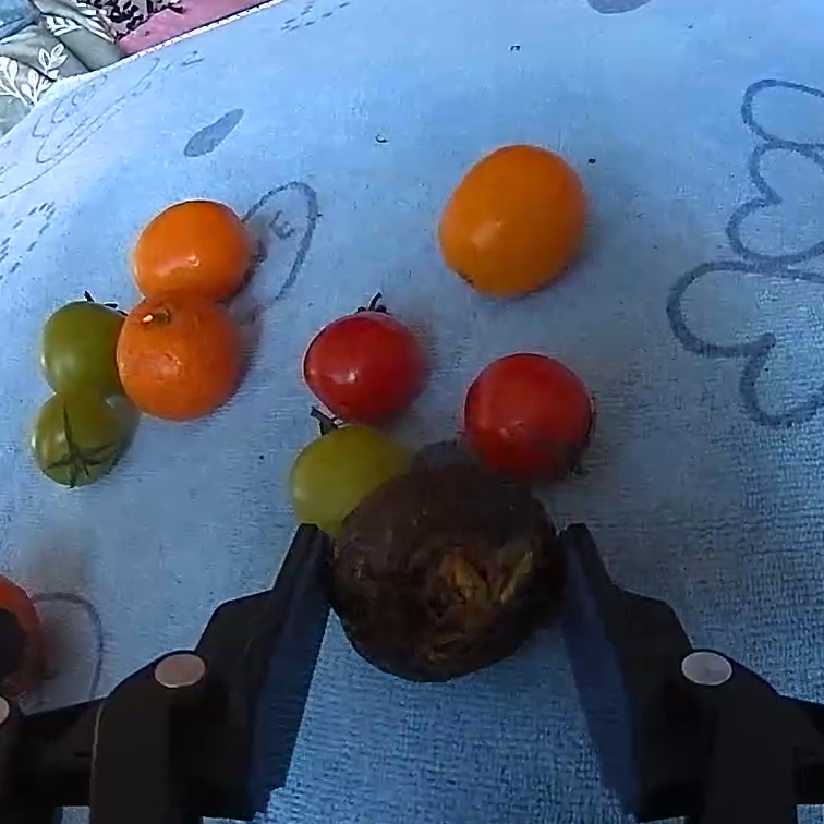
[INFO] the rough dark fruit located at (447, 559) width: 4.0 centimetres.
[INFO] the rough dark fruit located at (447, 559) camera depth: 10.4 centimetres.
